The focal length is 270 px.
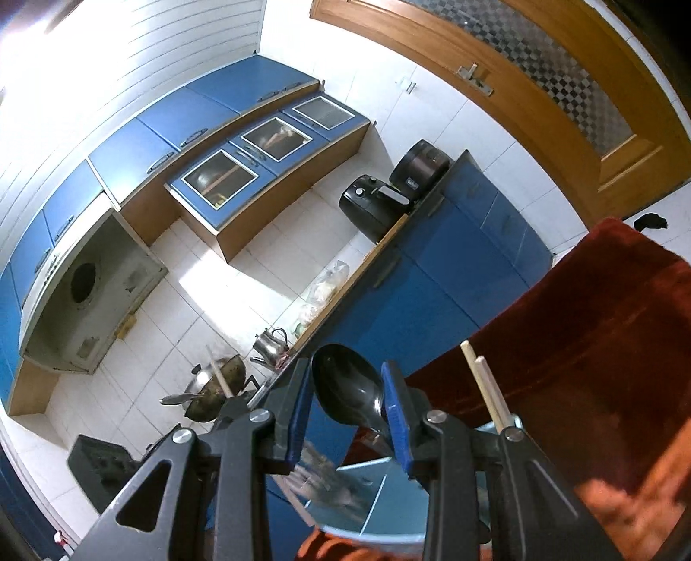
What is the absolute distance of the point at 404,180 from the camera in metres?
1.212

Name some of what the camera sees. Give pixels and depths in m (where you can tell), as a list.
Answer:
- black spoon (350, 389): 0.124 m
- dark red cloth (583, 345)

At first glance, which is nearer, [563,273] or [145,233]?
[563,273]

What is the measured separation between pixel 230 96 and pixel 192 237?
0.806 meters

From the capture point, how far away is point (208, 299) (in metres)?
1.140

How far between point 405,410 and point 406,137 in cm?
155.4

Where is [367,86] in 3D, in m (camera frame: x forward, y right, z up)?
(1.109, 0.118, 1.177)

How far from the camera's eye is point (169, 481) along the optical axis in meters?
0.045

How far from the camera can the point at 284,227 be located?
132.1 cm

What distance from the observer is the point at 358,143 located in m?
1.435

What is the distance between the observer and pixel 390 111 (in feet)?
3.874

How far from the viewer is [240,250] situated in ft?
4.042

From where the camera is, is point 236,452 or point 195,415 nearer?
point 236,452

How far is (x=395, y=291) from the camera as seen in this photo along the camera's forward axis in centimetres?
82.3

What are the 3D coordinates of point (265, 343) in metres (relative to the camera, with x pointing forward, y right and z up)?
(1.067, -0.340, -0.185)

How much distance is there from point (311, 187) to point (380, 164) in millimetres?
496

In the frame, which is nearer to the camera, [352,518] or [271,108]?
[352,518]
